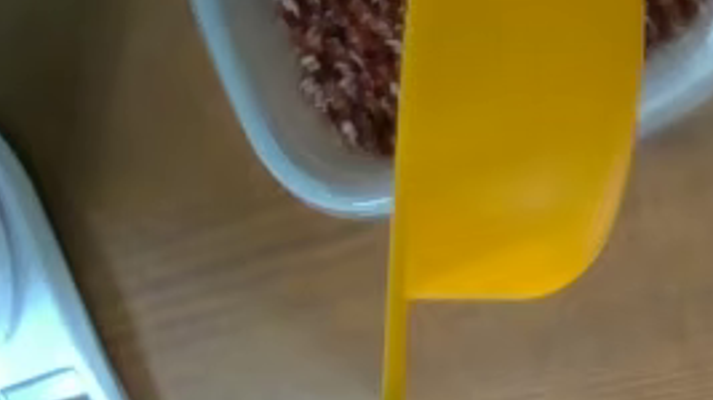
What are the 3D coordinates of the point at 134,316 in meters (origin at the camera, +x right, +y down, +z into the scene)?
(-0.107, 0.056, 0.433)

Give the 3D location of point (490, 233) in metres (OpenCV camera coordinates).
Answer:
(0.016, 0.004, 0.104)

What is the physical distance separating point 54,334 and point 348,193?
0.778 feet

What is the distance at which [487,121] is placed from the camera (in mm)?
101

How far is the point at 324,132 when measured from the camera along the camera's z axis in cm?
27.5

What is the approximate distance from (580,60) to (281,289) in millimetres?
286

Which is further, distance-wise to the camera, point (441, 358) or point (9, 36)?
point (9, 36)

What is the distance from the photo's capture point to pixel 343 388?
372 millimetres

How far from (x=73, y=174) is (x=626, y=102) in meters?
0.372

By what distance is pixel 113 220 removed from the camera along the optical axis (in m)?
0.426

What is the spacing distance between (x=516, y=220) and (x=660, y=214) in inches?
7.61

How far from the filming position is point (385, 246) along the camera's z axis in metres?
0.343

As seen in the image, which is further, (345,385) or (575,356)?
(345,385)

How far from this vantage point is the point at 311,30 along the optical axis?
27.5 centimetres

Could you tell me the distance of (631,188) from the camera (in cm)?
28.3

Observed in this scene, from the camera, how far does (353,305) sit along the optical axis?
35.8cm

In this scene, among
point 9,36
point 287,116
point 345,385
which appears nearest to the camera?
point 287,116

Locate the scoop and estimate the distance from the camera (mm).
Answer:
[522,86], 101 mm
